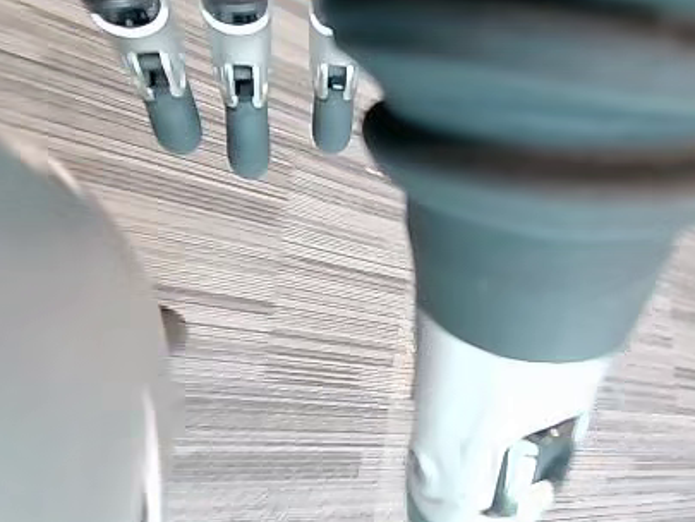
The point at (21,502) — depth? [m] Leave out the unit. Answer: 0.094
Depth estimate for the point at (637,150), please. [m] Leave out the unit. Answer: 0.066
Give the depth of the point at (584,449) relative to the camera. [m] Leave out the unit. Answer: 0.908
is the camera less than 0.24 m away from the point at (239,114) Answer: Yep.
